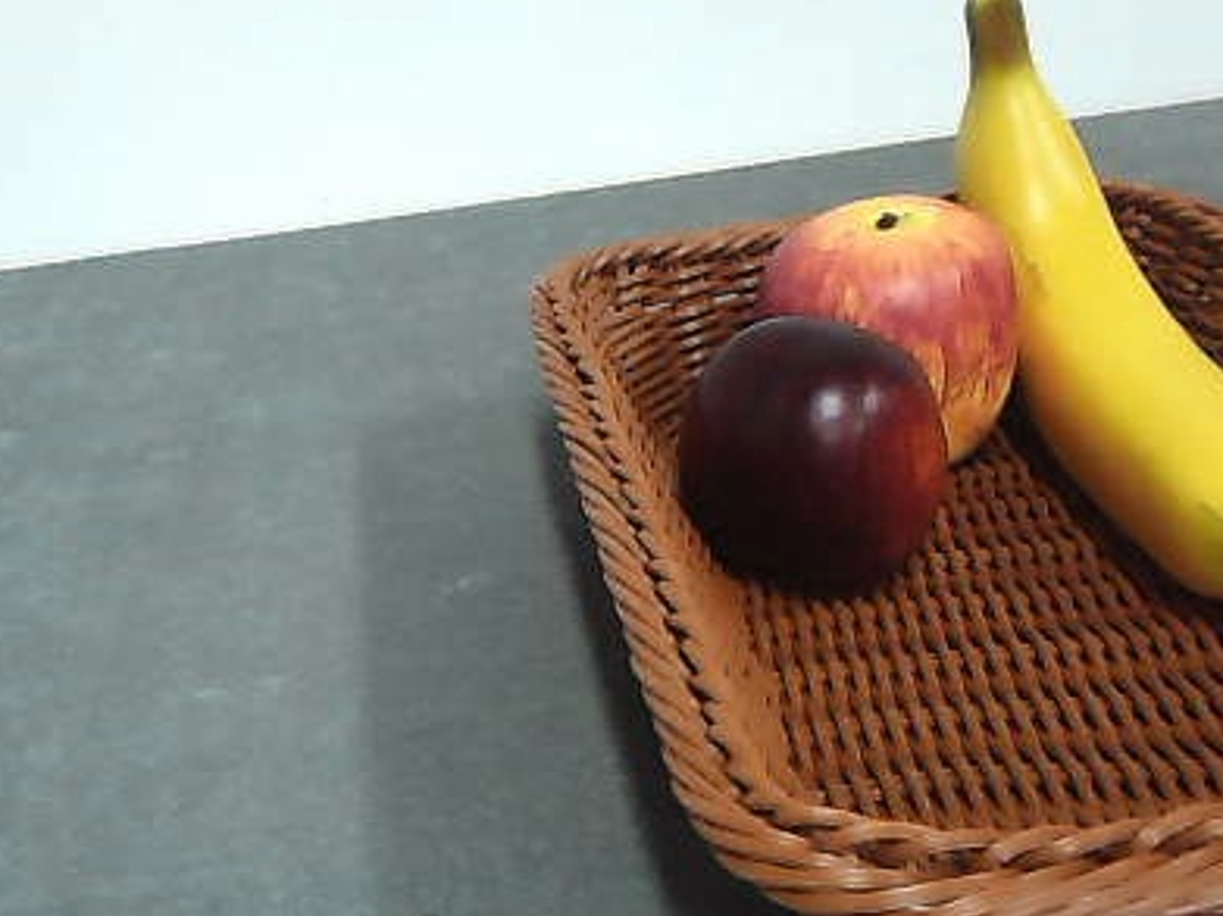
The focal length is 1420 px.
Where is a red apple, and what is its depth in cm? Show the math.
Location: (918, 270)
Edge pixels: (812, 217), (1011, 373)
Apparent size = √((1011 - 812)² + (373 - 217)²) = 253 px
True size ≈ 6.8 cm
Distance = focal length × true size / apparent size = 1420 × 6.8 / 253 = 38.2 cm
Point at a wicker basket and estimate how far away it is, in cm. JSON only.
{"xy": [1043, 780], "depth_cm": 29.3}
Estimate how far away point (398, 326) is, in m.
0.588
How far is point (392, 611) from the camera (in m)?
0.401
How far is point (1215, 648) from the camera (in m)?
0.320
